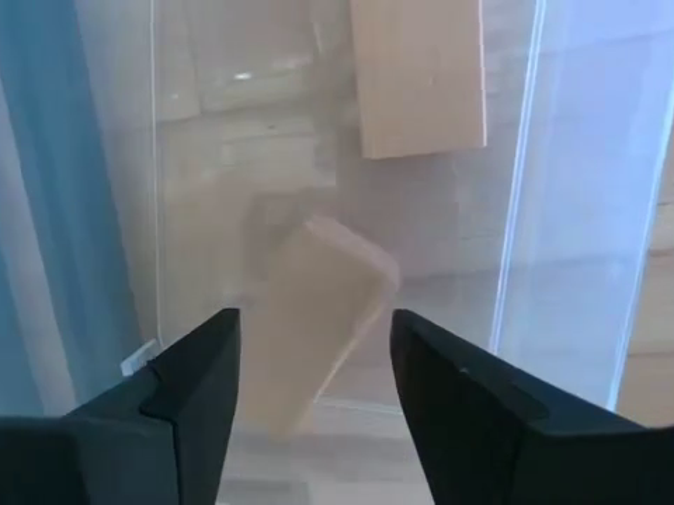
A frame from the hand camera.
Input: whats the distance gripper tips -> the pale wood block at pixel (419, 37)
In inches, please.
Output: It's 3in.
